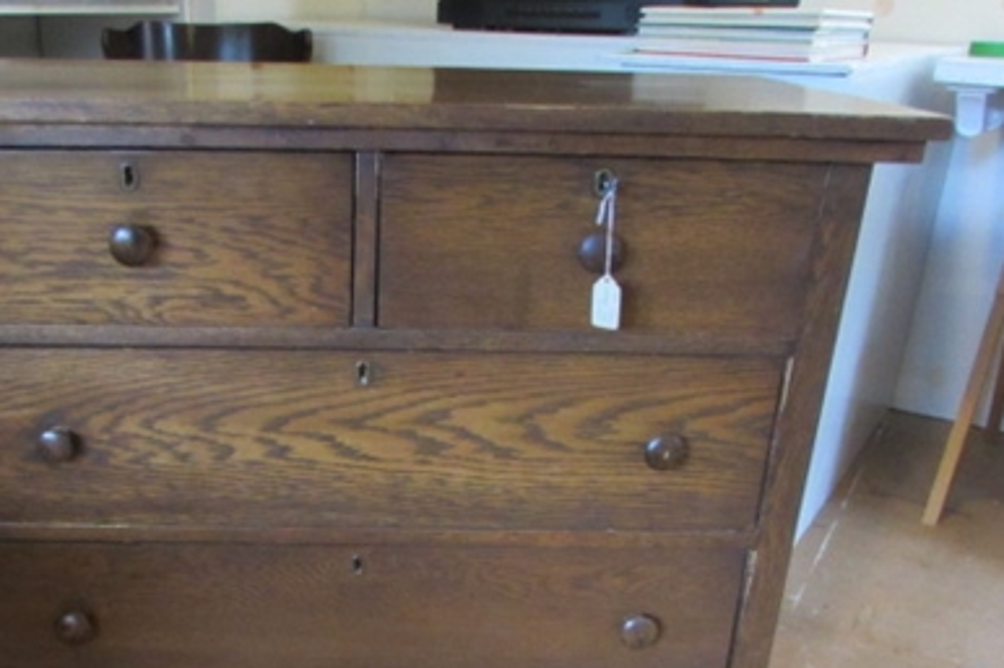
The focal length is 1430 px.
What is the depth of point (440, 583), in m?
1.339
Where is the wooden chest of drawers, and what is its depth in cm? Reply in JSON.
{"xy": [357, 398], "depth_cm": 124.2}
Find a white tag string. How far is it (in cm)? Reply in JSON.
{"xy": [607, 284], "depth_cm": 118.4}
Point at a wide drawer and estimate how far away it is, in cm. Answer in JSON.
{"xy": [360, 435], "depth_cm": 125.8}
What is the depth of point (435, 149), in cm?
114.5
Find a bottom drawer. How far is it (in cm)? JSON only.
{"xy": [355, 622], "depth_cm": 135.7}
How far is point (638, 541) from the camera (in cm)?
130.9
